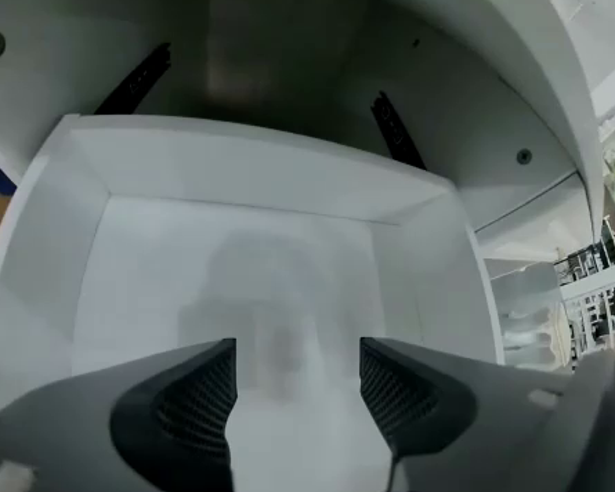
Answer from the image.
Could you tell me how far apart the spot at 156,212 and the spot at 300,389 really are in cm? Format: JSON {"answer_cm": 18.0}
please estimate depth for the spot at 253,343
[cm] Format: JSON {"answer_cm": 14.3}
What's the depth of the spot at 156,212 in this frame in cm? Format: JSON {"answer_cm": 14.0}
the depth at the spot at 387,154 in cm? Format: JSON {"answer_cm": 27.5}
